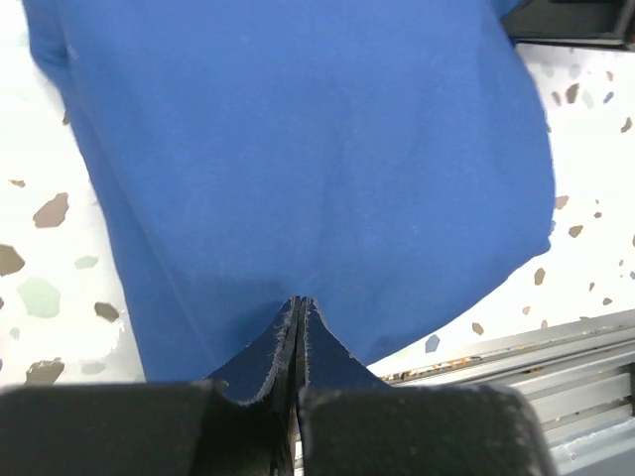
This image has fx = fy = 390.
- Between point (563, 102) and point (356, 327), what's closest to the camera?
- point (356, 327)
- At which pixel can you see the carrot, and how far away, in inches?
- I don't see a carrot.
- Find the drape and give the pixel.
- (298, 149)
